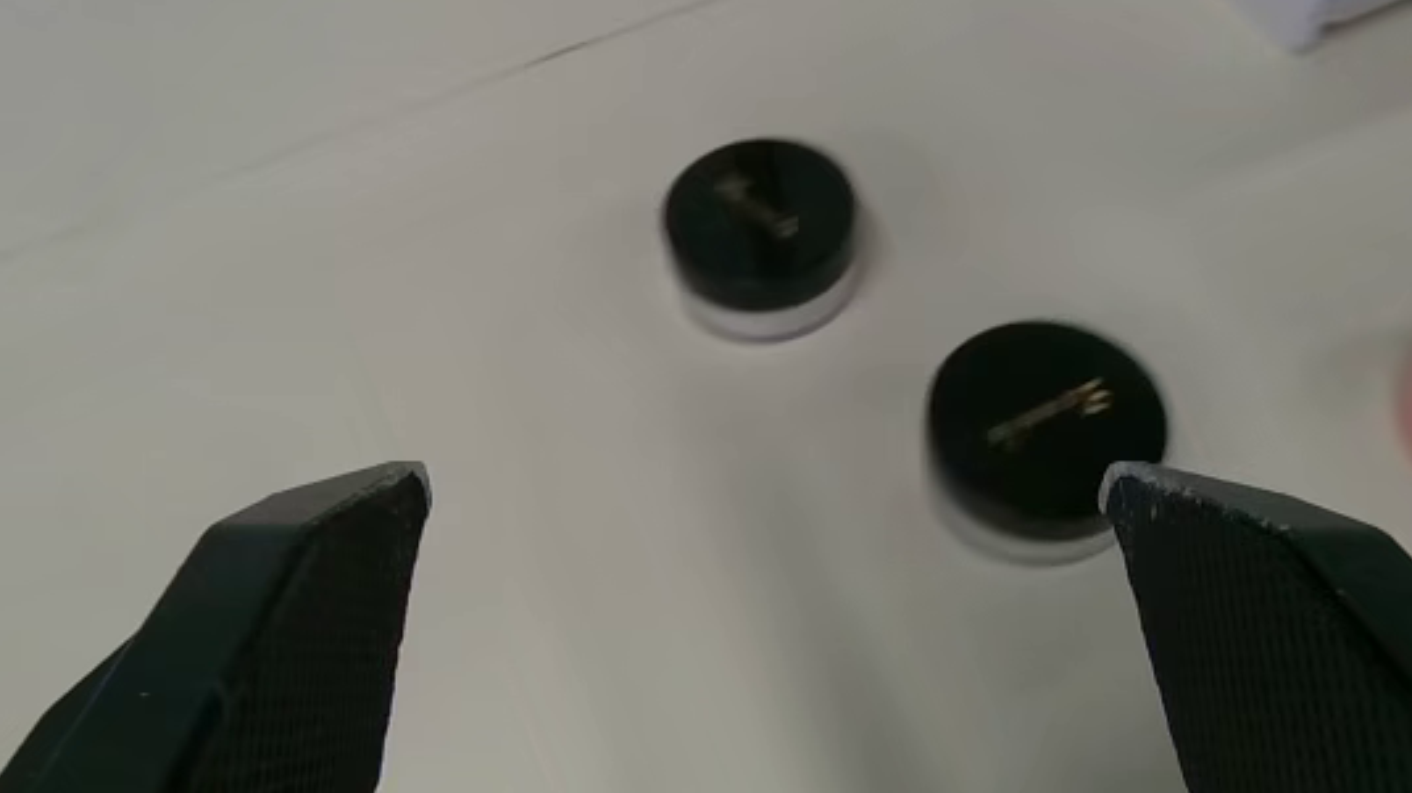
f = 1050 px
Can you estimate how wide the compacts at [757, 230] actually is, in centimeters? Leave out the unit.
5.0

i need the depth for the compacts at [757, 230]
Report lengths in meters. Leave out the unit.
0.273

